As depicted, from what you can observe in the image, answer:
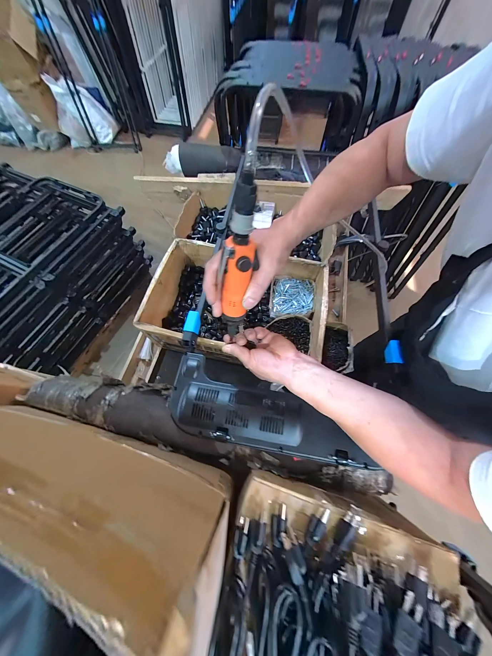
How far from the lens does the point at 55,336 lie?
44.61 inches

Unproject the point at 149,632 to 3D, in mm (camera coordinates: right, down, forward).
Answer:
(-56, 176, 121)

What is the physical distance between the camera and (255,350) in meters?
0.388

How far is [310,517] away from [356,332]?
1076 mm

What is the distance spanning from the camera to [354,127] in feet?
2.533

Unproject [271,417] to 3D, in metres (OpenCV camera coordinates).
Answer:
(0.053, 0.182, 0.428)

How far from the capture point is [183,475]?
353 millimetres

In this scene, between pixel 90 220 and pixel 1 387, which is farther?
pixel 90 220

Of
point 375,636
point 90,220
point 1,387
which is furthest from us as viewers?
point 90,220

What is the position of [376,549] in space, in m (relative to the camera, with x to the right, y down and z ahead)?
(0.209, 0.357, 0.338)

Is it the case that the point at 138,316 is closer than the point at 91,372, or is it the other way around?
the point at 138,316

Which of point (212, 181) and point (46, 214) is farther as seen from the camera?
point (46, 214)

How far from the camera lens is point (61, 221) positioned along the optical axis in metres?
1.420

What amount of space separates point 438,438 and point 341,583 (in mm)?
236

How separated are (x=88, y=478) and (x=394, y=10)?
2.815m

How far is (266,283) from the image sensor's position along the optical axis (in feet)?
0.952

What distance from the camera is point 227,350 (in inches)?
16.24

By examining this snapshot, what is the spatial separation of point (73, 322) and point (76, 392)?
91.4 centimetres

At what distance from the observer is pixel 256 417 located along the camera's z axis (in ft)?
1.410

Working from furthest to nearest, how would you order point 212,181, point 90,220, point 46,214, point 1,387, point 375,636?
point 46,214
point 90,220
point 212,181
point 1,387
point 375,636

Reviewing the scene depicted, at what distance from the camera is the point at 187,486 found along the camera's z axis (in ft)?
1.068

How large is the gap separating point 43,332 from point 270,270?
1305 mm

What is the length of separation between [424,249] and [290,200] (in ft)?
2.732
